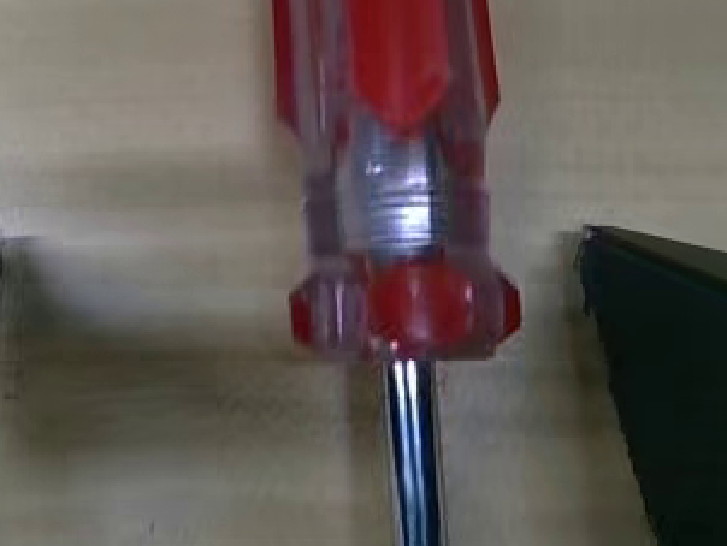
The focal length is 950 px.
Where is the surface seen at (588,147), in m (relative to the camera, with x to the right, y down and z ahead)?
(0.025, -0.014, 0.111)

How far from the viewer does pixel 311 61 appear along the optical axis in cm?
9.2

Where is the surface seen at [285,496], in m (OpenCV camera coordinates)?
(-0.009, 0.024, 0.103)

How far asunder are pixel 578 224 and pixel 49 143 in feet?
0.198

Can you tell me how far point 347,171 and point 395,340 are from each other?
0.053 feet

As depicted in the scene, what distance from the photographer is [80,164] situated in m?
0.104

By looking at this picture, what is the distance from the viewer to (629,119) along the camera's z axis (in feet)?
0.367

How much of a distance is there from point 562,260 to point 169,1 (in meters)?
0.053

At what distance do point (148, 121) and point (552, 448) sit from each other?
5.6 centimetres

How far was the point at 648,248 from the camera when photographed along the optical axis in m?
0.094

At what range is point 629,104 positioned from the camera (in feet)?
0.368

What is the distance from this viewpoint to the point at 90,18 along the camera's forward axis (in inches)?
4.15

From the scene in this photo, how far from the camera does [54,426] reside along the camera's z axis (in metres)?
0.101

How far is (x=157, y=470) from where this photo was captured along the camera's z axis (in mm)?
102

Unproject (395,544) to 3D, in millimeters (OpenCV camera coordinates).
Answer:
(3, 26, 97)

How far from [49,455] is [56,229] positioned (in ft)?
0.081

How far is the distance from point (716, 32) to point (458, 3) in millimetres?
40

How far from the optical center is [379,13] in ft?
0.289
